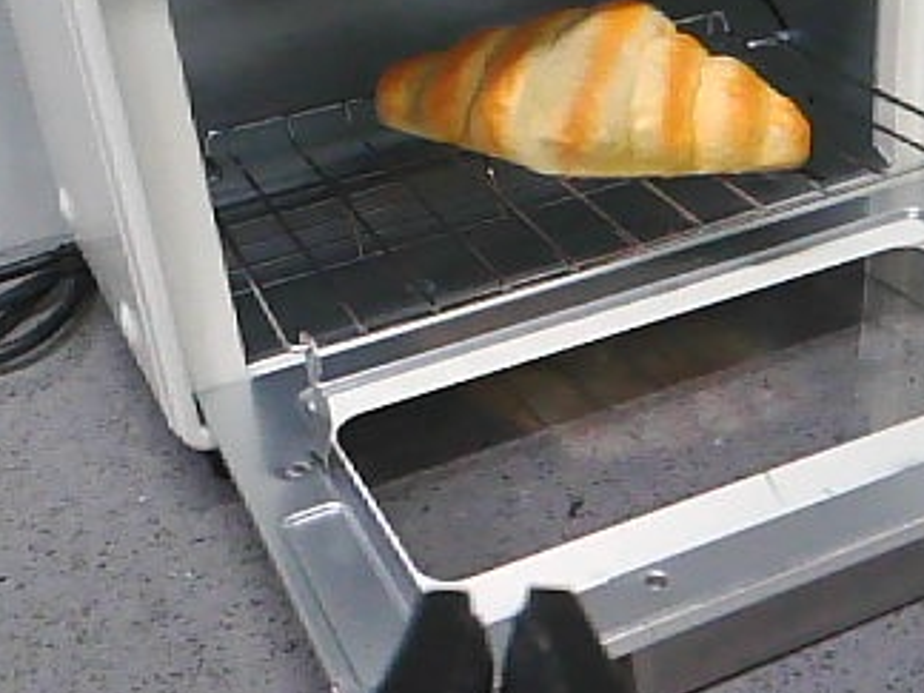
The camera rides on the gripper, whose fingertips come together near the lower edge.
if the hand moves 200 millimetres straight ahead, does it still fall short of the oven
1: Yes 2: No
1
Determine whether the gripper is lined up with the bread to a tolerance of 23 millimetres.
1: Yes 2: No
2
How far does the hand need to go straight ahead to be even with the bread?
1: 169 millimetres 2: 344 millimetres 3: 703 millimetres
2
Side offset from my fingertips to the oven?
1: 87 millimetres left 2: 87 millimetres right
2
